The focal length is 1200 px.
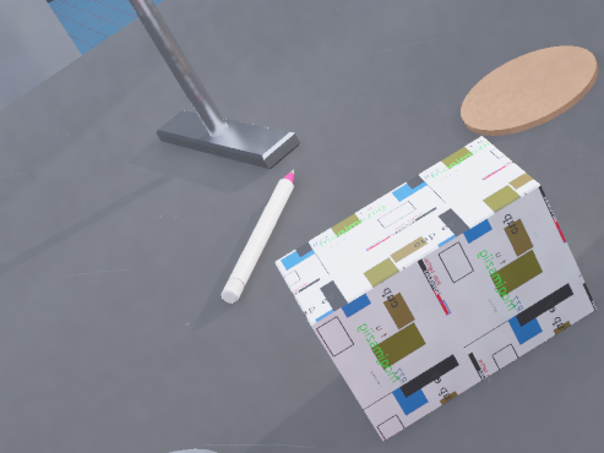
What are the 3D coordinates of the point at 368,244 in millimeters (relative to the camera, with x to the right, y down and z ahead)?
(29, 8, 533)

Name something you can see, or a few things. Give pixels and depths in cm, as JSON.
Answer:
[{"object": "box", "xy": [437, 284], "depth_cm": 51.3}, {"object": "pen", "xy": [257, 240], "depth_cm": 72.8}, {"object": "coaster", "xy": [529, 91], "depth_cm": 72.6}]

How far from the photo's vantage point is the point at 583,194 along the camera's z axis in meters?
0.619

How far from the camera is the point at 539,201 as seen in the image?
20.07 inches

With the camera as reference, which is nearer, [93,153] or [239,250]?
[239,250]

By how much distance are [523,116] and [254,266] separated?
0.599 feet

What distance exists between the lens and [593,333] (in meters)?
0.529

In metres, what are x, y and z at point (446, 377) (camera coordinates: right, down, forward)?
(0.065, 0.068, 0.533)

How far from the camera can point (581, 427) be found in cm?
48.7

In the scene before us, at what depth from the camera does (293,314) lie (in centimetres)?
66.0

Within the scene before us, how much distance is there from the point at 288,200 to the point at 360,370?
10.42 inches

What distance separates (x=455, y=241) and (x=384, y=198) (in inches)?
2.43

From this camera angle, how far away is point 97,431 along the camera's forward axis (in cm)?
65.9

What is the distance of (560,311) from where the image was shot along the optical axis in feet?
1.756

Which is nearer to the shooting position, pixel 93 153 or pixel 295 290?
pixel 295 290

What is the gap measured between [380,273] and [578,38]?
31.9cm

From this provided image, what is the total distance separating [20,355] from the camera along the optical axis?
2.538 feet
